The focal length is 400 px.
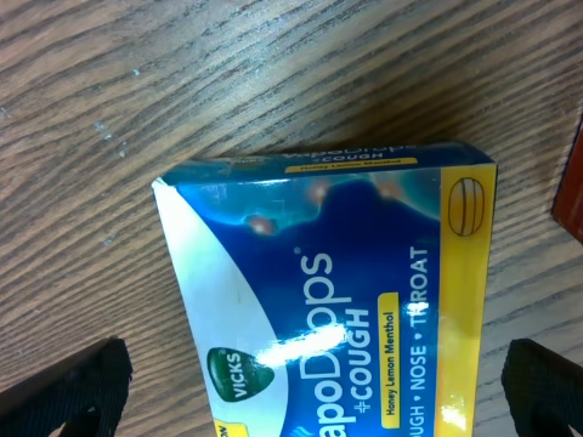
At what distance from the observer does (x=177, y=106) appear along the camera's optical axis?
116 mm

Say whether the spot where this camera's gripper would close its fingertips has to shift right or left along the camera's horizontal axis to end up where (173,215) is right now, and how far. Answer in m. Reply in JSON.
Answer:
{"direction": "left", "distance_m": 0.033}

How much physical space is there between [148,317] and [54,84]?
82 mm

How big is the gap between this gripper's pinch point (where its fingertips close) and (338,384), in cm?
2.1

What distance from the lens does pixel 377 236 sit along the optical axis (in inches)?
3.65

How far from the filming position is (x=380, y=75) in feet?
0.351

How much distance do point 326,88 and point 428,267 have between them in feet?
0.184

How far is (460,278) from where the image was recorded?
9.6 cm

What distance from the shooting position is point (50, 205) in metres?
0.132

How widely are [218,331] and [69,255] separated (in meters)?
0.067

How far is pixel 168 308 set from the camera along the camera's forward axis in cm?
14.3

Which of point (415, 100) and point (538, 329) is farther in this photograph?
point (538, 329)

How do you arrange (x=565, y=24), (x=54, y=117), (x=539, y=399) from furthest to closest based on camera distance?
(x=54, y=117)
(x=565, y=24)
(x=539, y=399)

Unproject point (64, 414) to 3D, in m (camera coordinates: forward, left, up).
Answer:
(0.076, 0.042, -0.037)

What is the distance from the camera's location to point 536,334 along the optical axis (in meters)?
0.133

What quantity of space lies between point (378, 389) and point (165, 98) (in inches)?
4.05

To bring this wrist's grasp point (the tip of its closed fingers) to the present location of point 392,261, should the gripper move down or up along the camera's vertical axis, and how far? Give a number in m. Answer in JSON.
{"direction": "up", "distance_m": 0.024}

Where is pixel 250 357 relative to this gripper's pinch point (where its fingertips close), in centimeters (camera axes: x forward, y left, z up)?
(1.3, 1.6, -0.4)

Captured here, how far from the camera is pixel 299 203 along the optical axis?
0.092m

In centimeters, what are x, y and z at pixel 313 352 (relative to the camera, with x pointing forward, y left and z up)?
(10.6, -0.6, -3.6)

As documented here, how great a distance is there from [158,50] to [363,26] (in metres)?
0.057

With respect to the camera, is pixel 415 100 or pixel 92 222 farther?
pixel 92 222

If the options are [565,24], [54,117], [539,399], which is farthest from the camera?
[54,117]

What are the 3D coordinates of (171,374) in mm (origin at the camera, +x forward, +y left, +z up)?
(154, 46, -60)

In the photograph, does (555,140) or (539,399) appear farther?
(555,140)

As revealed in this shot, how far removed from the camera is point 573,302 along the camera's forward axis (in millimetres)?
127
